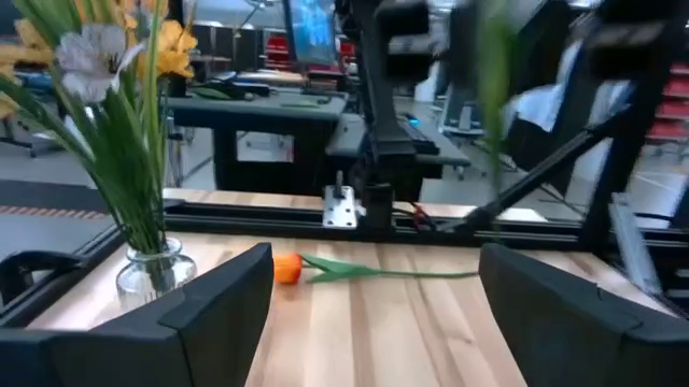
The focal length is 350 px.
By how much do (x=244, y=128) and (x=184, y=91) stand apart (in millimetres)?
201

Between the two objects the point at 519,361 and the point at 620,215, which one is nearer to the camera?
the point at 519,361

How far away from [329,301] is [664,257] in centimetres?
57.6

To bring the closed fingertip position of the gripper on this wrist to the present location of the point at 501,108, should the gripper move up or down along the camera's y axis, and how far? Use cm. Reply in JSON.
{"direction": "up", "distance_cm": 6.7}

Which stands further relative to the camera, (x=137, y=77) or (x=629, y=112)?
(x=629, y=112)

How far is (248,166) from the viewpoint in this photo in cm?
133.0

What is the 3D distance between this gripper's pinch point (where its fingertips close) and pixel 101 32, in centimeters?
16.6

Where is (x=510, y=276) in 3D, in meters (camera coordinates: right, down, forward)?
(0.042, 0.021, 0.089)

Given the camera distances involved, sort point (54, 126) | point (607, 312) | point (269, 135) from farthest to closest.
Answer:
1. point (269, 135)
2. point (54, 126)
3. point (607, 312)

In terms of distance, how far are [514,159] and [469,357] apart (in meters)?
4.303

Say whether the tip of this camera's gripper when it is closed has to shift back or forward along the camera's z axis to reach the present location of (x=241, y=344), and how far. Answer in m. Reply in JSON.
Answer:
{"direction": "back", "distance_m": 0.028}

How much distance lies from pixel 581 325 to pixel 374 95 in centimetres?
46.7

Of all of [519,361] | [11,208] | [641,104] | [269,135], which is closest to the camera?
[519,361]

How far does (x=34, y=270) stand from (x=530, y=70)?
0.514 meters

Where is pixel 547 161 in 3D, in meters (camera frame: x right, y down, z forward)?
(0.304, -0.053, 0.526)

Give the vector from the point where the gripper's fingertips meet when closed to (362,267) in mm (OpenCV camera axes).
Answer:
(9, 73, 345)

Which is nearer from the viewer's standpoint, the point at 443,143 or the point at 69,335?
the point at 69,335

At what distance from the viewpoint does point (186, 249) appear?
19.15 inches

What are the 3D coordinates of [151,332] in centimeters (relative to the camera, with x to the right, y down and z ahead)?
(-3.2, 2.2, 5.6)

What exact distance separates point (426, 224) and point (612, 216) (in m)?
0.286

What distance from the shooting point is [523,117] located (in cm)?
402.9

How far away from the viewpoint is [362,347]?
343 millimetres

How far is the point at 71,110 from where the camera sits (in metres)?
0.171

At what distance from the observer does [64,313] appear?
0.353 m

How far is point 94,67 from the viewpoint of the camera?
0.163m

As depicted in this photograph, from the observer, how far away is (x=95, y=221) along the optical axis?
2.253 m

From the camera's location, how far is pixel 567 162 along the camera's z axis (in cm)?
51.6
